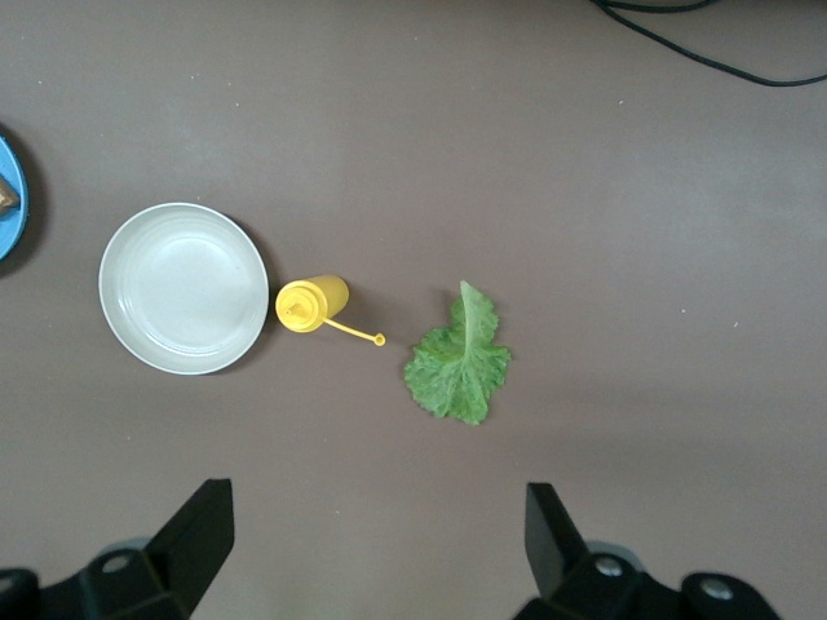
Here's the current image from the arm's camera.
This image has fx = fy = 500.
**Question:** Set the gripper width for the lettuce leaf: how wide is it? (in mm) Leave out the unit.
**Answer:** 110

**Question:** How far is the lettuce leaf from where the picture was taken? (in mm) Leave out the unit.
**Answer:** 577

